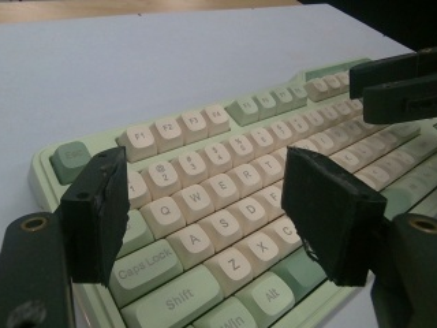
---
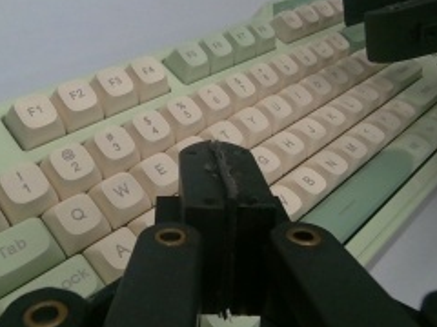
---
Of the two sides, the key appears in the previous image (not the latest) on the left.
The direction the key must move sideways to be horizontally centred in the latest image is right.
